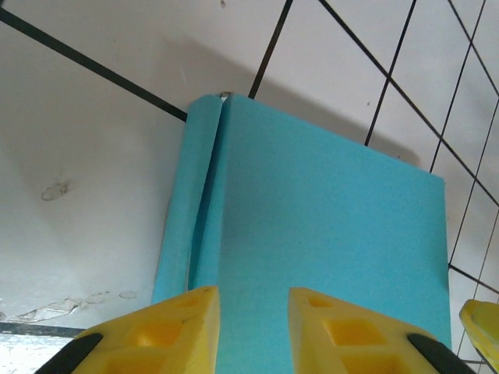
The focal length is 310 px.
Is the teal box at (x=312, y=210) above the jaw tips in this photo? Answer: Yes.
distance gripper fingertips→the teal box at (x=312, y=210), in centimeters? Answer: About 6.6 cm straight-line.
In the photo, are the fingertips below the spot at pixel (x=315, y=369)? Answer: No.
